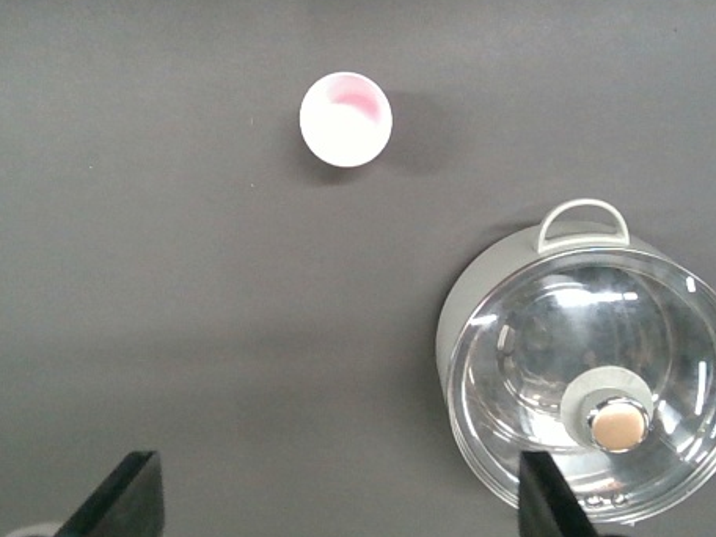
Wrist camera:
Is the knob near (619, 427) small enough across to fit a 20 mm opening?
A. Yes B. No
Answer: B.
So how far away from us is the knob near (619, 427) in this picture?
A. 101 mm B. 210 mm C. 433 mm D. 49 mm
Answer: C.
